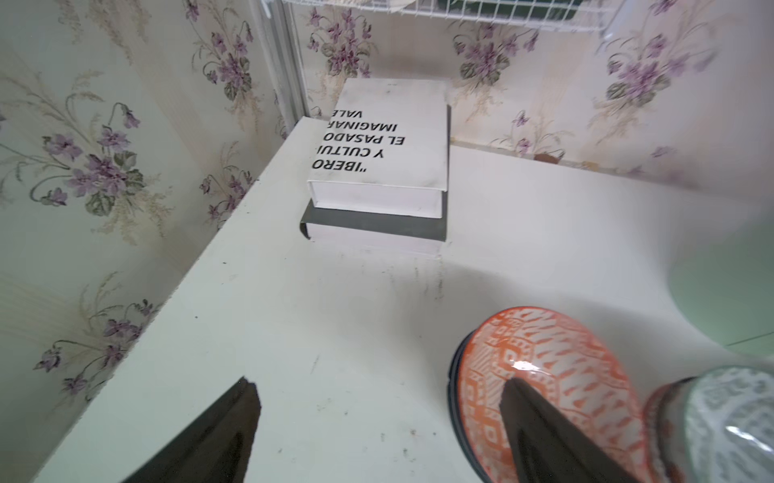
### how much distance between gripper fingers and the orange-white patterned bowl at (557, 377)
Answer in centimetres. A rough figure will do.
19 centimetres, roughly.

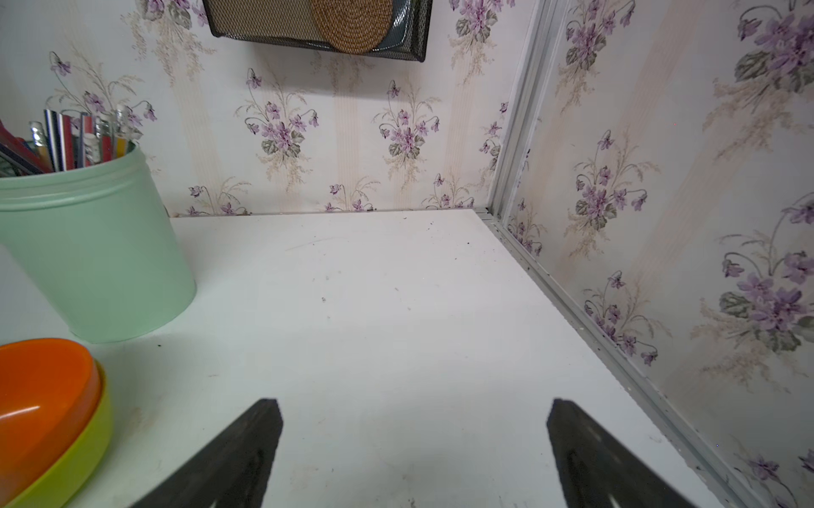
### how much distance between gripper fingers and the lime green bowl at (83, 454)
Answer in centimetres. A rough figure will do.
21 centimetres, roughly.

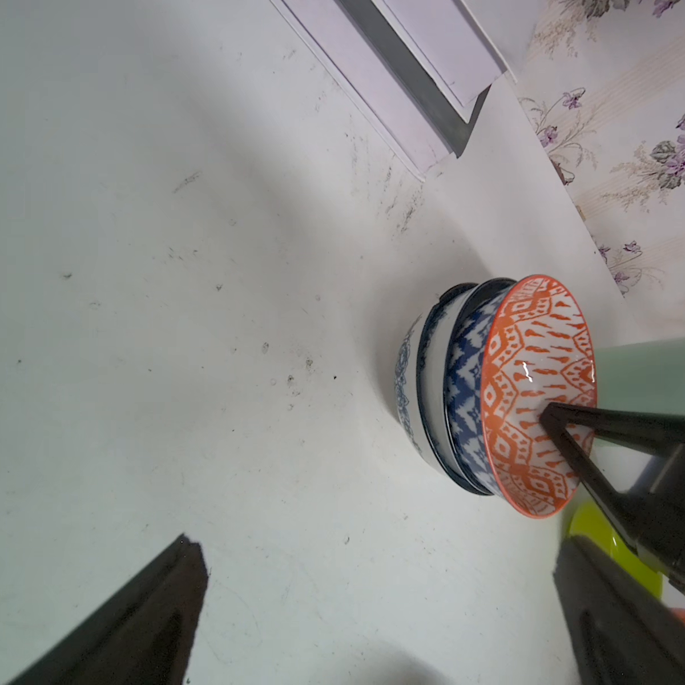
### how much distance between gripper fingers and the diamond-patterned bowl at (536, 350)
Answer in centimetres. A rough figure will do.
18 centimetres, roughly.

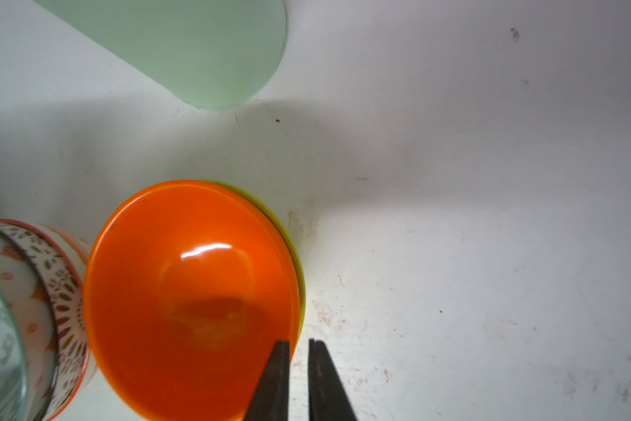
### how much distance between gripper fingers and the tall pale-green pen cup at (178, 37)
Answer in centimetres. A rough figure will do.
13 centimetres, roughly.

